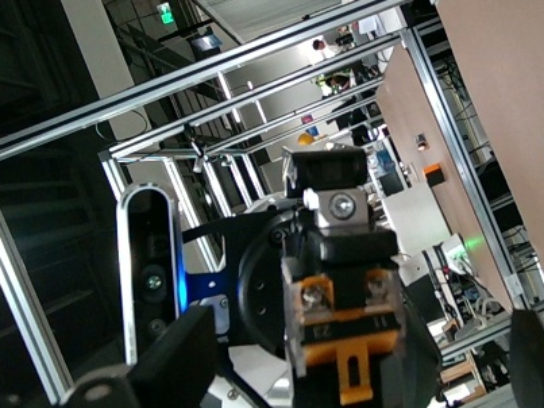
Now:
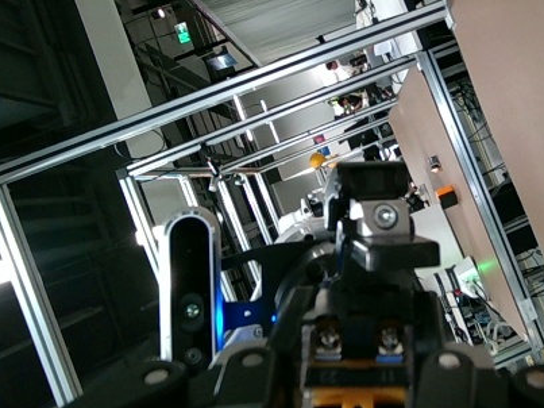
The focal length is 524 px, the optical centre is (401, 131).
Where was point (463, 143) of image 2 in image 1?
[449, 122]
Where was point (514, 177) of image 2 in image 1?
[499, 155]
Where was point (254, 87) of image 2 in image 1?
[238, 64]
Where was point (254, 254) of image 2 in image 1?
[217, 226]
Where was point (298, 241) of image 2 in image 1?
[262, 211]
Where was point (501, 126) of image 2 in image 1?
[485, 103]
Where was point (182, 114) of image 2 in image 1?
[165, 92]
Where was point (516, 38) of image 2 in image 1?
[497, 12]
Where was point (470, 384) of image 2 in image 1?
on the gripper
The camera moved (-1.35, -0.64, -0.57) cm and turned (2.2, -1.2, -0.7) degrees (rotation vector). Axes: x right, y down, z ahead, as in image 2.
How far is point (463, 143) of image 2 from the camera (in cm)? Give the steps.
In image 1: (449, 122)
Lens distortion: small
With the camera's turn undone = (449, 122) rotated by (-2.2, 1.2, 0.7) degrees = (460, 143)
Parallax in x = 460 − 463 = -3 px, too small to triangulate
Depth ≈ 194.1 cm
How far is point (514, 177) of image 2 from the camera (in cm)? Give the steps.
In image 1: (499, 155)
Lens distortion: small
With the camera's turn undone = (499, 155) rotated by (-2.2, 1.2, 0.7) degrees = (510, 177)
Parallax in x = 510 − 514 = -4 px, too small to triangulate
Depth ≈ 128.4 cm
